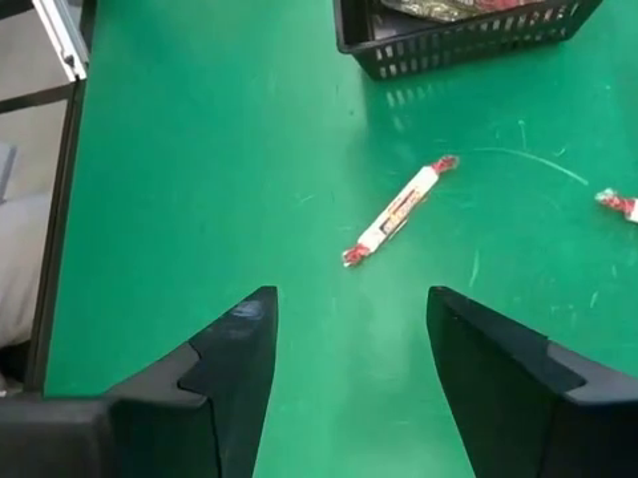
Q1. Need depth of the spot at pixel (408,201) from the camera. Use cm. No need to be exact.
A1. 27cm

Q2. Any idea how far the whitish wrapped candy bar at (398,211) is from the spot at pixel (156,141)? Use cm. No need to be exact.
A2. 21cm

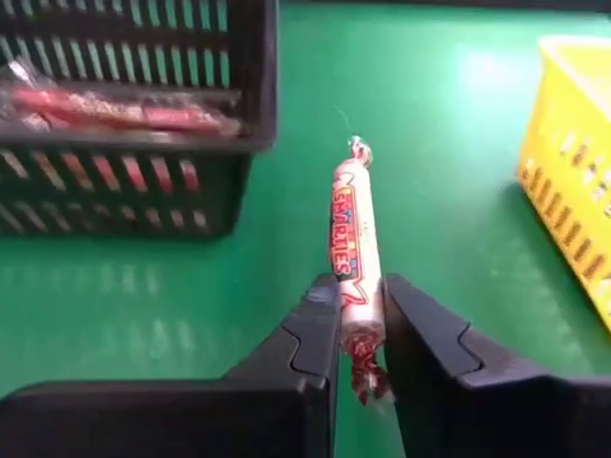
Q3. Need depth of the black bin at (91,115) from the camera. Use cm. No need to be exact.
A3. 17cm

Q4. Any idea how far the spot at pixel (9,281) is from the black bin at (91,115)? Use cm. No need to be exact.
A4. 8cm

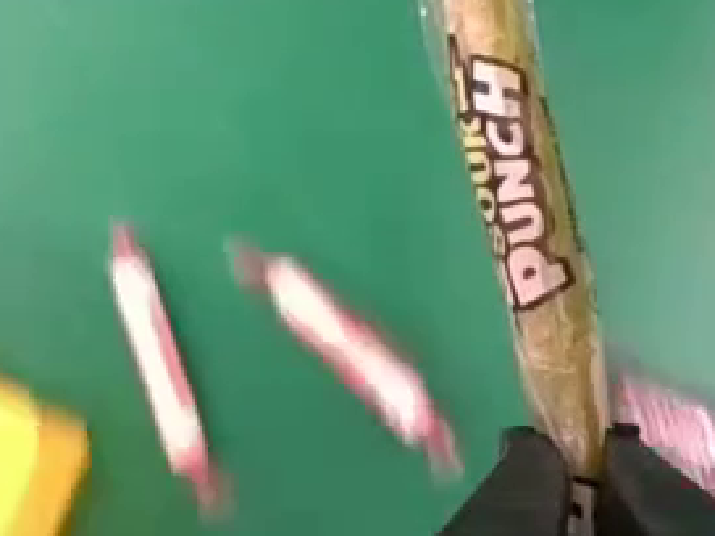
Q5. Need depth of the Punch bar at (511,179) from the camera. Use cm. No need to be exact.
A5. 10cm

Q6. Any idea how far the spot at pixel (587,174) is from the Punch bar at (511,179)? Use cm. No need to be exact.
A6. 17cm

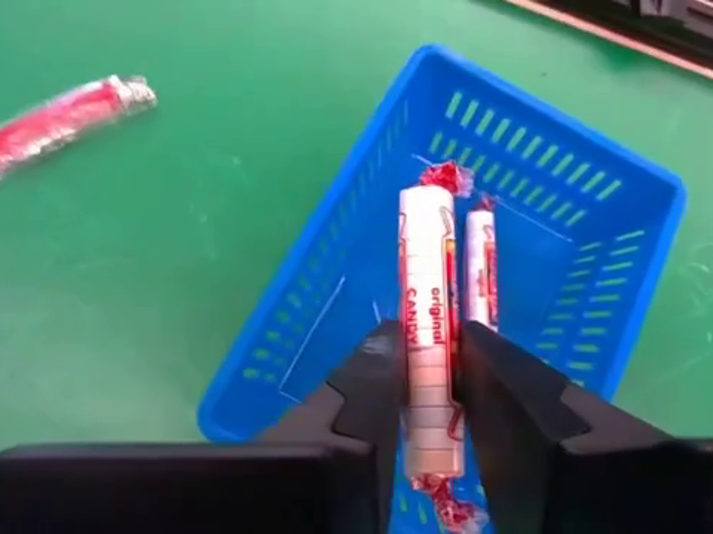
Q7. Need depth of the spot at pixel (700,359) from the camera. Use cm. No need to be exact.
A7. 22cm

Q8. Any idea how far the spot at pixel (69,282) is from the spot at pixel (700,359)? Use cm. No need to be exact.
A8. 29cm

